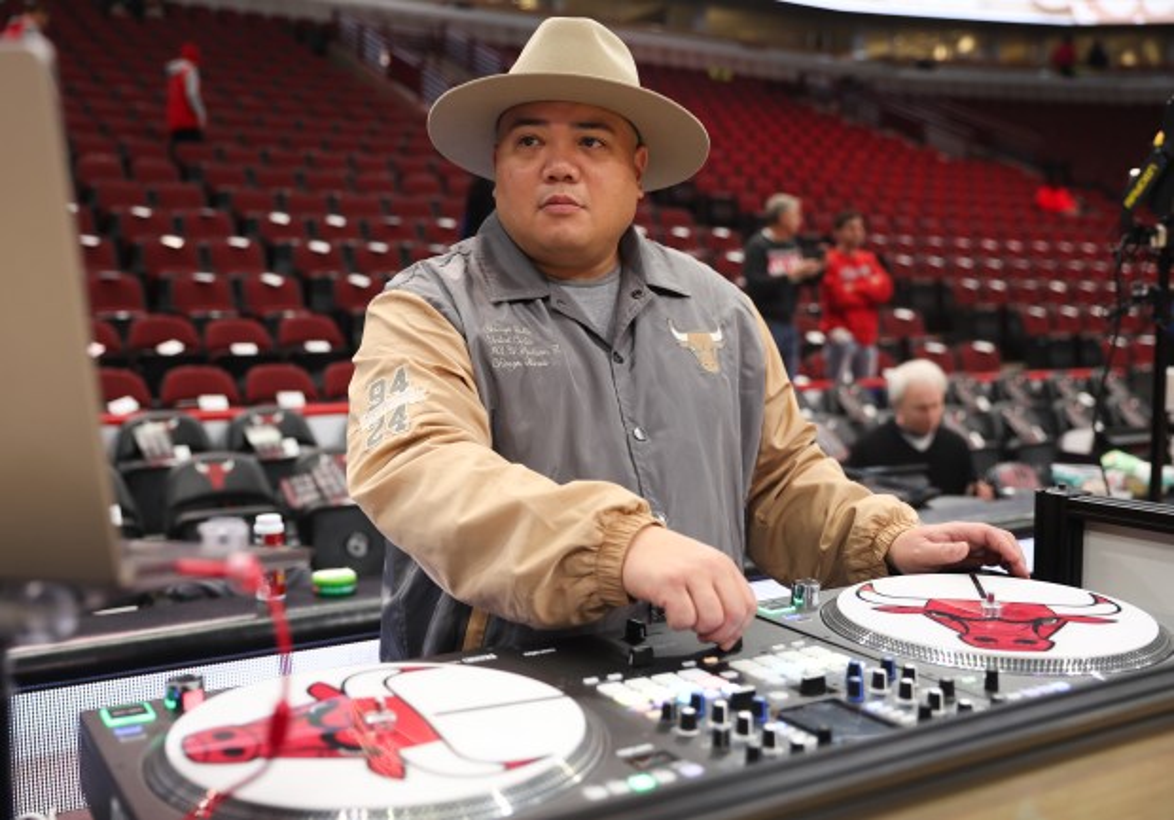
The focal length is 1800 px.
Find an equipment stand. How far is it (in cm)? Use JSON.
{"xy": [1159, 372], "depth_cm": 326.7}
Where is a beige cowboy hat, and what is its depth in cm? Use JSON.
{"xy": [570, 80], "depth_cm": 232.7}
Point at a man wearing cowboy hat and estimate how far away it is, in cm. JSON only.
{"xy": [591, 394], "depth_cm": 230.4}
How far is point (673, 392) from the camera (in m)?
2.346
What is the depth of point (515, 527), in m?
1.979
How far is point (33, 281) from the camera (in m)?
1.521
